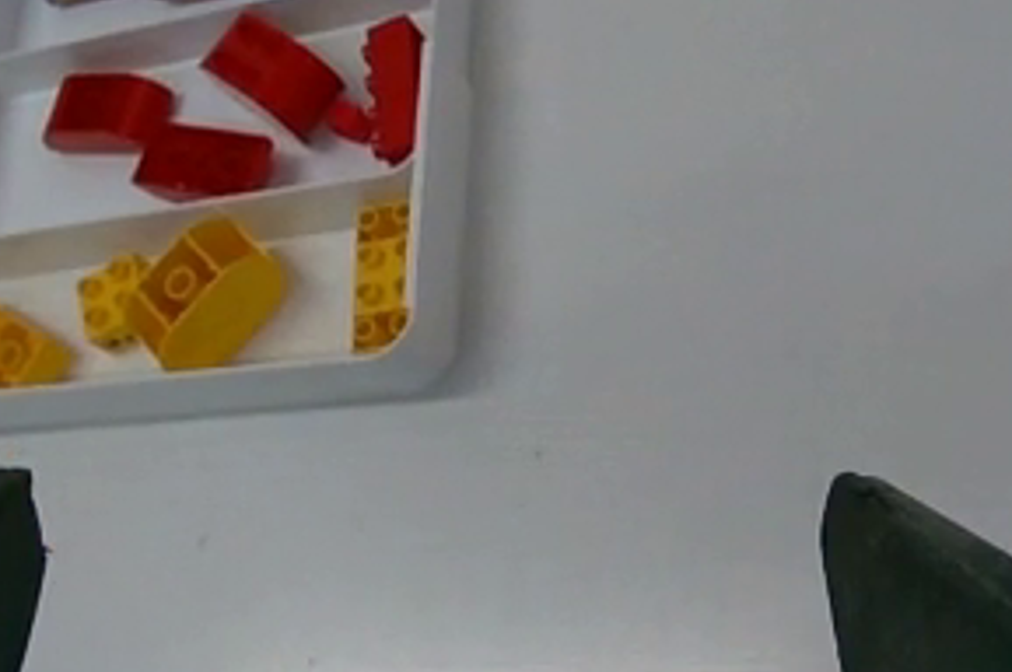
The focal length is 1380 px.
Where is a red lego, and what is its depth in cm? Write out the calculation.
Pixel: (257, 61)
Edge pixels: (222, 35), (328, 109)
Size in the image = sqrt((328 - 222)^2 + (109 - 35)^2) = 129 px
Physical size: about 5.7 cm
Distance from the camera = focal length * physical size / size in the image = 1380 * 5.7 / 129 = 61.0 cm
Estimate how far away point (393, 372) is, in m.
0.522
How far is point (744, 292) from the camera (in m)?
0.501
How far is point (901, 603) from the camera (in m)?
0.123
